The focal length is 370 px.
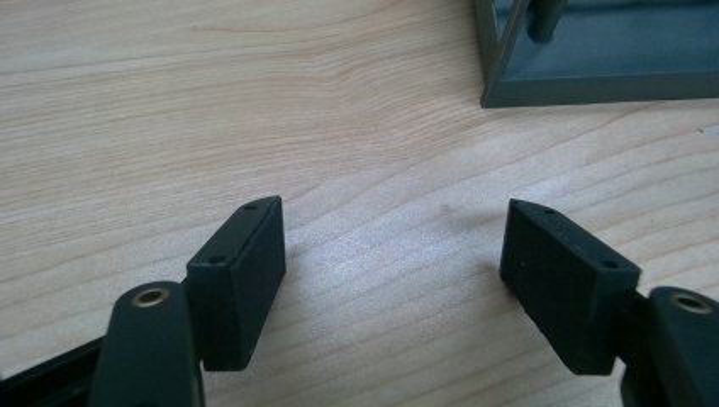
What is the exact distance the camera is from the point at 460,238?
11.4cm

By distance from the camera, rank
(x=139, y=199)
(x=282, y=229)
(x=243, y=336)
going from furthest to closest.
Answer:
1. (x=139, y=199)
2. (x=282, y=229)
3. (x=243, y=336)

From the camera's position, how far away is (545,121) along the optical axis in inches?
5.40

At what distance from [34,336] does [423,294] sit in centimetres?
10.7

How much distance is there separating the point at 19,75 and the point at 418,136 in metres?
0.16

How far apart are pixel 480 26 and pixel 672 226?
3.95 inches

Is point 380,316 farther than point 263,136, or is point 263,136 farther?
point 263,136

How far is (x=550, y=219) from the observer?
0.264 feet

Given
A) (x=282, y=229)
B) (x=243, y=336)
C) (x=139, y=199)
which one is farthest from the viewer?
(x=139, y=199)

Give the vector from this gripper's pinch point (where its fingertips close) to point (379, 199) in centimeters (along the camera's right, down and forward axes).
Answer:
(-0.4, -0.8, 0.8)

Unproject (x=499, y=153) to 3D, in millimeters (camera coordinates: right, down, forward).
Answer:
(50, -18, 130)

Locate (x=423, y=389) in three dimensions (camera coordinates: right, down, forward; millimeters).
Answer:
(17, 48, 95)

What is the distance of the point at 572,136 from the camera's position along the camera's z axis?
0.439 feet

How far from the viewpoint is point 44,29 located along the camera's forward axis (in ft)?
0.52

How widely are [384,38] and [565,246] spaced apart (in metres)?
0.12

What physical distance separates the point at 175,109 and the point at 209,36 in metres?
0.04

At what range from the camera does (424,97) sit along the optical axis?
0.14 meters

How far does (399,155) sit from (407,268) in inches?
1.62

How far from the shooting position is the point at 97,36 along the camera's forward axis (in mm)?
156

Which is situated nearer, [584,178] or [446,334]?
[446,334]

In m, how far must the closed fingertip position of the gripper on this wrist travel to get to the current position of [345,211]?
0.02

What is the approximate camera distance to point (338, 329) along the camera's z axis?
0.10 m

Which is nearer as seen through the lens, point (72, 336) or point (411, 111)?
point (72, 336)

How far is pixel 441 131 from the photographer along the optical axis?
134 millimetres

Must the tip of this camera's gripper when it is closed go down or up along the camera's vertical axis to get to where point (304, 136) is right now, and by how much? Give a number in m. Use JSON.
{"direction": "up", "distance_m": 0.031}

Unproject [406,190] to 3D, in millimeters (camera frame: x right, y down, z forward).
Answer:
(16, -4, 122)

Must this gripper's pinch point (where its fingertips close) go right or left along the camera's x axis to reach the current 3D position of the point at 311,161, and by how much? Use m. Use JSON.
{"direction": "left", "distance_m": 0.027}
